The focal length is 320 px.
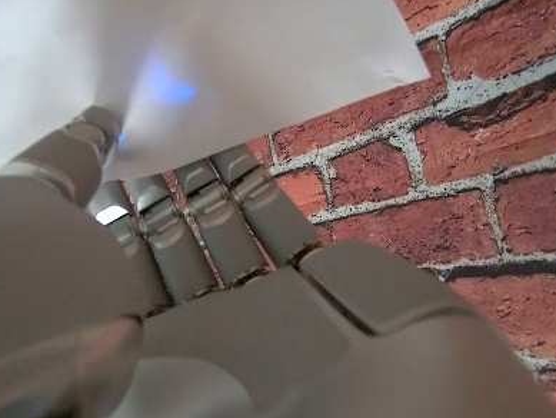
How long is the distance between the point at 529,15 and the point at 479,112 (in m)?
0.069

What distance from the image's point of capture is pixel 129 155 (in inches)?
4.98

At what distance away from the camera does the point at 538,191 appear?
30.2 centimetres

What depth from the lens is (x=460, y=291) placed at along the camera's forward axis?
0.331 meters

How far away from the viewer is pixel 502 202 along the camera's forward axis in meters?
0.316

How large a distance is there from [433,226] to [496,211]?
46 millimetres

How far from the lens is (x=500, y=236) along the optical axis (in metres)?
0.315

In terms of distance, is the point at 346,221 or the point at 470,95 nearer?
the point at 470,95

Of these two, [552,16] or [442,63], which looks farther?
[442,63]

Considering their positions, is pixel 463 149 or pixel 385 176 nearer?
pixel 463 149

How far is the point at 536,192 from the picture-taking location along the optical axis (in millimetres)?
303

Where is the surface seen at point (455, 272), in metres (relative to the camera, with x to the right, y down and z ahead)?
(0.153, 0.053, 0.333)

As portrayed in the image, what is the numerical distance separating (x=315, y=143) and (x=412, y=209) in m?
0.126

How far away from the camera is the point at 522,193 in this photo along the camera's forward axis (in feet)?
1.011

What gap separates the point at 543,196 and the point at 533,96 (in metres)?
0.072

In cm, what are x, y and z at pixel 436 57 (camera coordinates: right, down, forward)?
(14.1, -12.9, 34.5)

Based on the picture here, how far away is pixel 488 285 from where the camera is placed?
1.048 ft

